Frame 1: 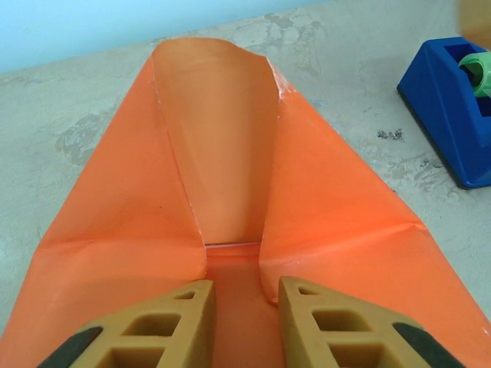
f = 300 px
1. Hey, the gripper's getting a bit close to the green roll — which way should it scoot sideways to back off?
Left
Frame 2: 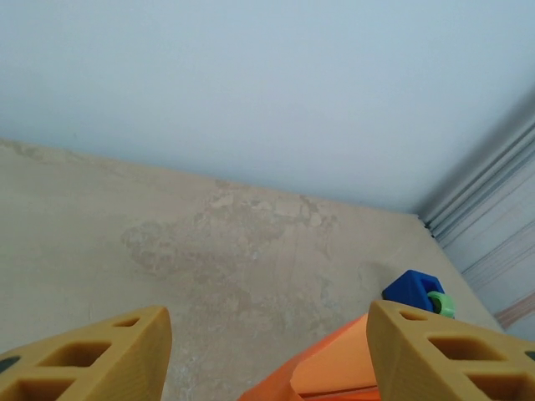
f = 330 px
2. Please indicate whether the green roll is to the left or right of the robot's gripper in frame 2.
Right
